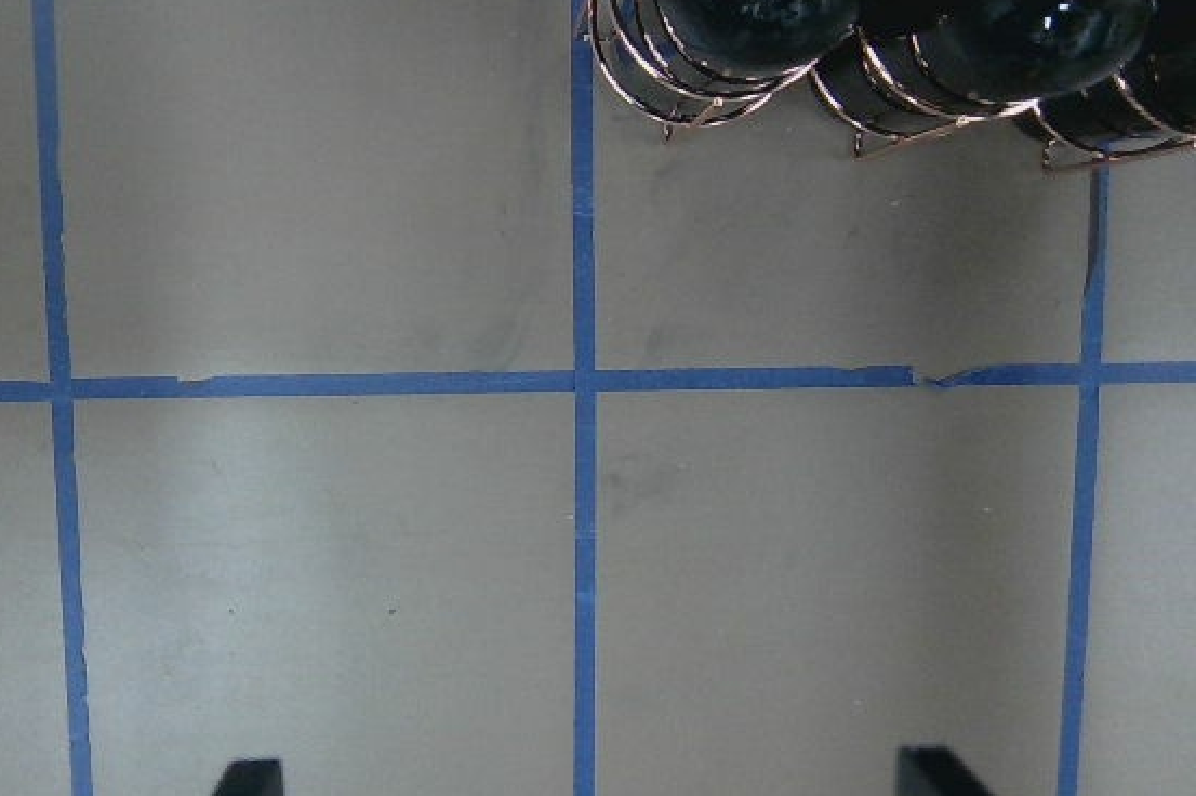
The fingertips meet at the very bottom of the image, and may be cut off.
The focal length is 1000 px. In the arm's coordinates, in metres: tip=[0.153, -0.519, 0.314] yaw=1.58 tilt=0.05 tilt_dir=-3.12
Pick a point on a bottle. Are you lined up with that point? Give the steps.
Bottle: pixel (1019, 5)
Spot straight below the gripper: (537, 497)
Gap right in the picture ≈ 0.139 m
Gap up in the picture ≈ 0.167 m
Picture right, in the arm's axes = (cos(yaw), sin(yaw)) = (cos(1.58), sin(1.58)) = (-0.009, 1.000)
Picture up, in the arm's axes = (-sin(yaw), cos(yaw)) = (-1.000, -0.009)
Move = gap right × picture right + gap up × picture up = 0.139 × (-0.009, 1.000) + 0.167 × (-1.000, -0.009) = (-0.168, 0.137) m
Goal = tip + move = (0.153, -0.519) + (-0.168, 0.137) = (-0.015, -0.382) m
Length of the move = √((-0.168)² + 0.137²) = 0.217 m
Lined up (within 0.02 m)? 0.217 ≥ 0.02, so no
